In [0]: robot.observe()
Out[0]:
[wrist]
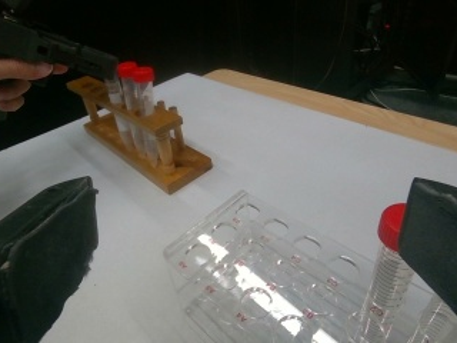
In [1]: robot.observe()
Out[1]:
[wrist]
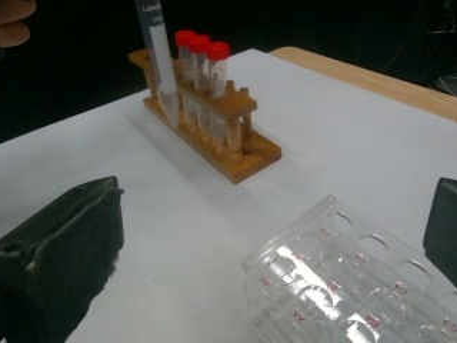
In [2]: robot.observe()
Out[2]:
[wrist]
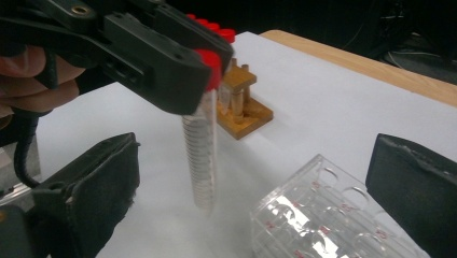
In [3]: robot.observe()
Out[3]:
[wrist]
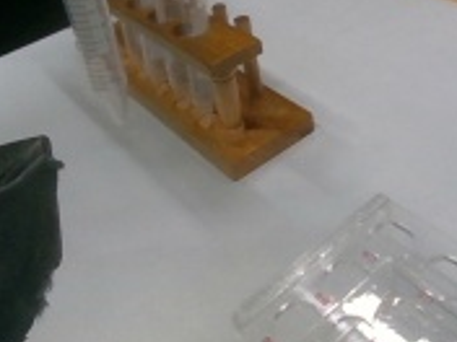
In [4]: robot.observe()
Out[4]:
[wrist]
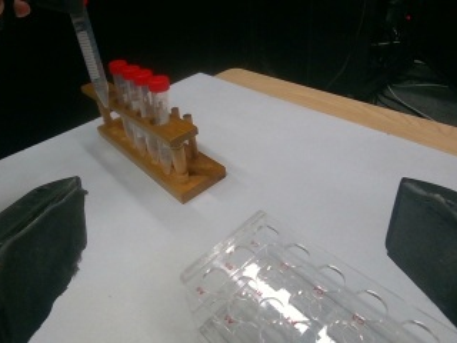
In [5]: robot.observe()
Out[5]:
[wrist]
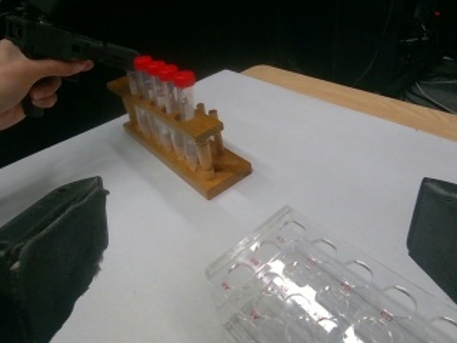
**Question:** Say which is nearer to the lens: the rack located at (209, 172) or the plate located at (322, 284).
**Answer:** The plate.

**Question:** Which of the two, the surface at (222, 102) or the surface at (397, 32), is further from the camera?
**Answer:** The surface at (397, 32).

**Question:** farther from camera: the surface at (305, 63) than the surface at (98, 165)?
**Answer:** Yes.

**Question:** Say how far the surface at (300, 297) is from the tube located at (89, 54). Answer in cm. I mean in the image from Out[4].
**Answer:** 30 centimeters.

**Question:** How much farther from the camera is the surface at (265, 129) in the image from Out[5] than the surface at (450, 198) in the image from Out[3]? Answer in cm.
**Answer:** 14 centimeters.

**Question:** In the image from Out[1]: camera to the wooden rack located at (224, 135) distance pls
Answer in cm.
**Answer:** 32 centimeters.

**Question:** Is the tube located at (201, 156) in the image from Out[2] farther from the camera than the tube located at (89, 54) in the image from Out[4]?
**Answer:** No.

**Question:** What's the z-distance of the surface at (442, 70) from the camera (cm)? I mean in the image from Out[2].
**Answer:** 144 centimeters.

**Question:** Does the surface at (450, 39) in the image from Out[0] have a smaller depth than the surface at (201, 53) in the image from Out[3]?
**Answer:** No.

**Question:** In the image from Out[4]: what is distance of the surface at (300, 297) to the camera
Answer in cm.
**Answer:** 18 centimeters.

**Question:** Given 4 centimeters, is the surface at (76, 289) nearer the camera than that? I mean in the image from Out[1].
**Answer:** No.

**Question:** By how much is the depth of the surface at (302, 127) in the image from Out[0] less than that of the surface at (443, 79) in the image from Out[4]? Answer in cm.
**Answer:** 116 centimeters.

